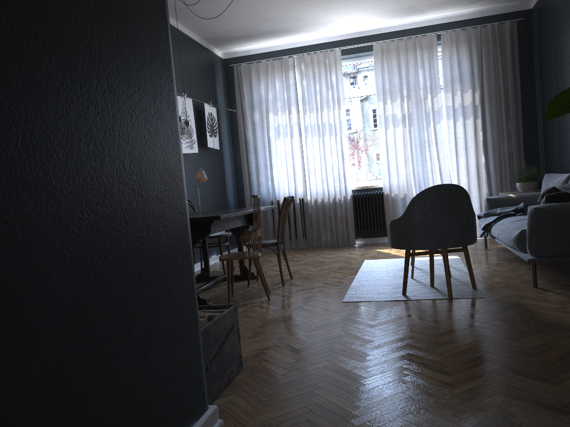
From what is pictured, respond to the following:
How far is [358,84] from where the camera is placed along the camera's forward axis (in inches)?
285

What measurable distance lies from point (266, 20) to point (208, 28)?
2.43ft

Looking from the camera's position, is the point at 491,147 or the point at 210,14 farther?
the point at 491,147

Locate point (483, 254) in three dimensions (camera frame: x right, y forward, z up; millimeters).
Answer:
(2127, 5275, -353)

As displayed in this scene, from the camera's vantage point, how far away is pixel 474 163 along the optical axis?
6591 millimetres

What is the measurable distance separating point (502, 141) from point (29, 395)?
6.57 meters

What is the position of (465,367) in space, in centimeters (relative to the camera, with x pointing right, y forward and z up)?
(81, 220, -65)

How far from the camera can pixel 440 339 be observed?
2606 mm

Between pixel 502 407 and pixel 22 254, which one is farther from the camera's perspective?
pixel 502 407

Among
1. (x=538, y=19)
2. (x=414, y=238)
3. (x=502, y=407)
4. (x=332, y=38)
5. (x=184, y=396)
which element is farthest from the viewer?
(x=332, y=38)

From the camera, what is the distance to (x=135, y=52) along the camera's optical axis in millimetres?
1510

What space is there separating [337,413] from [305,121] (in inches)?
221

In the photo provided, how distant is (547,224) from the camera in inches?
135

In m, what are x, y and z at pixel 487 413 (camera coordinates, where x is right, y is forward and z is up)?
(0.72, 1.76, -0.69)

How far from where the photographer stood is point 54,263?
1104mm

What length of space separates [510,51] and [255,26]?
3.29 meters

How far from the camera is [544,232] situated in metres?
3.47

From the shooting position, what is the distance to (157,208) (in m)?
1.57

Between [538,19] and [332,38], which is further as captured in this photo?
[332,38]

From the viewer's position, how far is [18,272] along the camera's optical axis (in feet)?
3.29

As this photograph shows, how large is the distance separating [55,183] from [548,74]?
6281 mm

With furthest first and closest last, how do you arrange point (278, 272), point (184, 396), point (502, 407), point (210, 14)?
point (210, 14) → point (278, 272) → point (502, 407) → point (184, 396)

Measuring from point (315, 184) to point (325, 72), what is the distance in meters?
1.59
